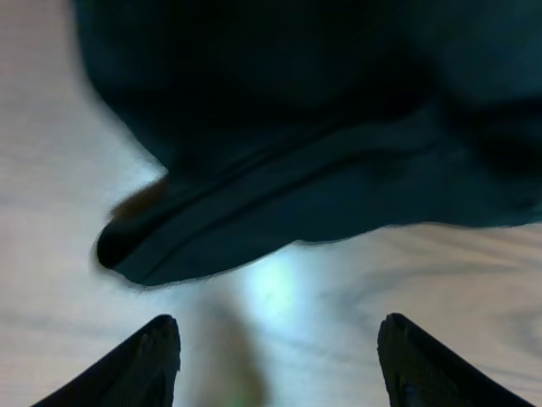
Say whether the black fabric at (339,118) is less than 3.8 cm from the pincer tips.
no
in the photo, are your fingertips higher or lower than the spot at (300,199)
lower
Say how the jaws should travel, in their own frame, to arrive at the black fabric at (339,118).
right by 2.5 cm, up by 3.7 cm, forward by 8.1 cm
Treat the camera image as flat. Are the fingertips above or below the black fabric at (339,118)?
below
